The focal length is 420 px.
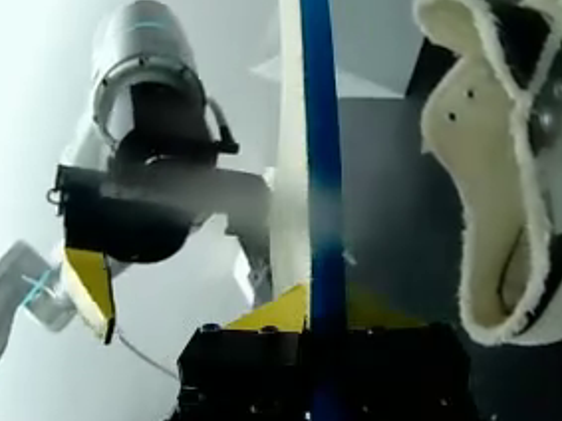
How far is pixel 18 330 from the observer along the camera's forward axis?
58.06 inches

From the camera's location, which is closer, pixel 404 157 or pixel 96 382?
pixel 404 157

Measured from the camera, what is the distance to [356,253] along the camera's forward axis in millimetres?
474

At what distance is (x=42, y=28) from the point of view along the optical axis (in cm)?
137.3

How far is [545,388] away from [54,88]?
1.703 meters

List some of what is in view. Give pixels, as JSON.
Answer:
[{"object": "insole", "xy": [296, 64]}]

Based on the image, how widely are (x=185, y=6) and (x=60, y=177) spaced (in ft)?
4.983

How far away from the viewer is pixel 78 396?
157.2 cm

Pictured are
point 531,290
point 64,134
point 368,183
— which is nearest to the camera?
point 531,290

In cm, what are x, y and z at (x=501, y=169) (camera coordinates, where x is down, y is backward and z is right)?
(-2.0, -22.0, 12.7)

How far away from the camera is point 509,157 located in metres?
0.218

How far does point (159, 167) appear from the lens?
235 millimetres

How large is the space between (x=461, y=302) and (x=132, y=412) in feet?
6.005

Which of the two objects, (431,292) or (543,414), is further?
(431,292)

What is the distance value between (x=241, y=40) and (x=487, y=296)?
5.059 feet

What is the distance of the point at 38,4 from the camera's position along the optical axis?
1.351m

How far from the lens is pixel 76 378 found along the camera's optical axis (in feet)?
5.124

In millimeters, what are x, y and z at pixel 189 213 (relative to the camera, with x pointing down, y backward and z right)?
(3, -245, -54)
